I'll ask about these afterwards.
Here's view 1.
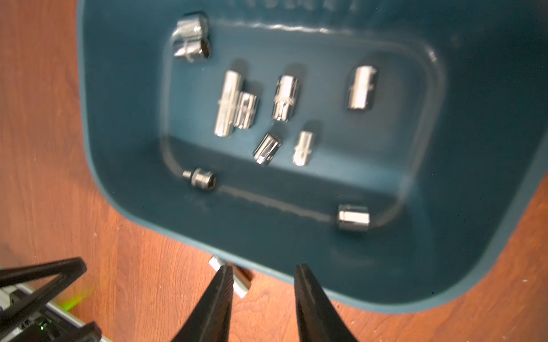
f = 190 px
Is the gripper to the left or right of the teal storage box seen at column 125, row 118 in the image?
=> right
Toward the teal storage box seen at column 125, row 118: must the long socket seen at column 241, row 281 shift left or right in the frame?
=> left
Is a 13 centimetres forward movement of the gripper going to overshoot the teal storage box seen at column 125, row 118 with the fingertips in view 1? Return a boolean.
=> true
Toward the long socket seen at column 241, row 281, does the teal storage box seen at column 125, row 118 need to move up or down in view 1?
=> down
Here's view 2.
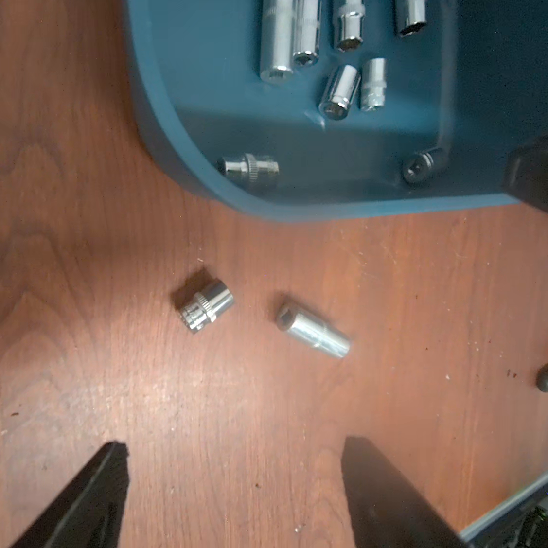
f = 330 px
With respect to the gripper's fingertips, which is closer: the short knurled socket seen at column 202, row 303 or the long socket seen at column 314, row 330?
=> the short knurled socket
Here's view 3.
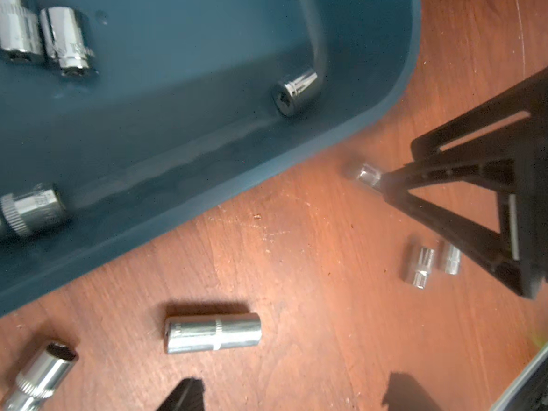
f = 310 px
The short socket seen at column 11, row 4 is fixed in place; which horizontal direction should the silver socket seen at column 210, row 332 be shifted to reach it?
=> left
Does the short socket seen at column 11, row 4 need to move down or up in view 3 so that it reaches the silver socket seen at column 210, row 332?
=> down
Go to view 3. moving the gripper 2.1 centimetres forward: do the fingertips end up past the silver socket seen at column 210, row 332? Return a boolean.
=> false
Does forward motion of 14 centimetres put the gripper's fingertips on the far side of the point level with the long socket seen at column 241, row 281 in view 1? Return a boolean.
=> true
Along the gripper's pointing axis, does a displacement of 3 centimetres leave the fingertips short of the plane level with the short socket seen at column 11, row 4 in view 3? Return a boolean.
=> true
